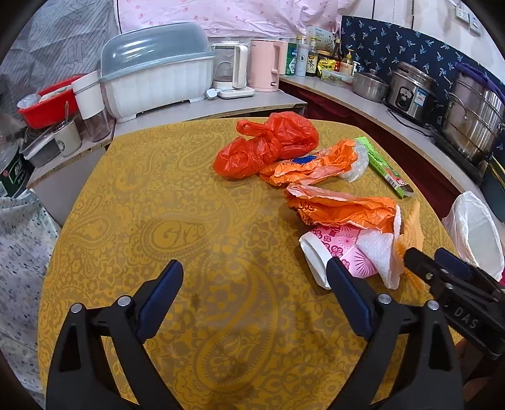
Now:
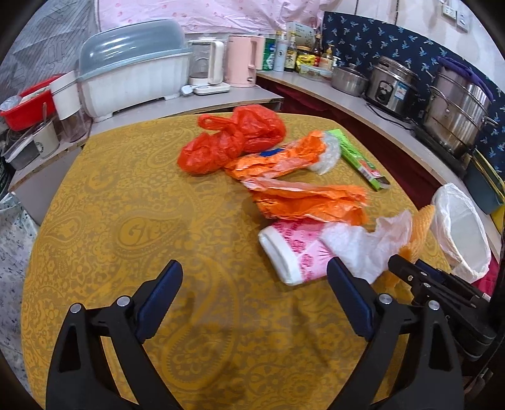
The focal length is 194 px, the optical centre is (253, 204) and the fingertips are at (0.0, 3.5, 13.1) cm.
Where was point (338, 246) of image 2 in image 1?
[372, 251]
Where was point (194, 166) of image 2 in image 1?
[231, 171]
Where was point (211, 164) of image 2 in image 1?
[248, 169]
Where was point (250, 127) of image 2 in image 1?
[285, 134]
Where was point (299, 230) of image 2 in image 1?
[336, 236]
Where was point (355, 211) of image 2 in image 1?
[389, 219]
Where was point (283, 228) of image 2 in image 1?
[322, 234]
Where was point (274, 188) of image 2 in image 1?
[320, 196]
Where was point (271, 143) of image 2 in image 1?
[305, 150]
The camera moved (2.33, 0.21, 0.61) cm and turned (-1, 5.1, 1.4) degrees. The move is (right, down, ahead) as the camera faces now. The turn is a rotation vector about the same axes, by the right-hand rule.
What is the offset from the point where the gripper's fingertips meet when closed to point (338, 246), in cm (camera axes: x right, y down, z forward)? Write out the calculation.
Match in image 1: (372, 251)
Lens distortion: too large to triangulate
Depth by eye ≈ 15.7 cm
Right of the camera ≈ 7.5 cm
Down from the camera ≈ 3.7 cm
From the fingertips = (right, down, depth) − fingertips = (7.5, 3.7, 15.7) − (0.0, 3.5, 13.1) = (7.5, 0.2, 2.6) cm
Is that point where the fingertips would close? no
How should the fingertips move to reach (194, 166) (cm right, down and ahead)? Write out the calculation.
Match in image 1: (231, 171)
Lens distortion: too large to triangulate
Depth by eye ≈ 23.0 cm
Right of the camera ≈ -7.3 cm
Down from the camera ≈ -4.7 cm
From the fingertips = (right, down, depth) − fingertips = (-7.3, -4.7, 23.0) − (0.0, 3.5, 13.1) = (-7.3, -8.2, 9.9) cm
Is that point where the fingertips would close? no
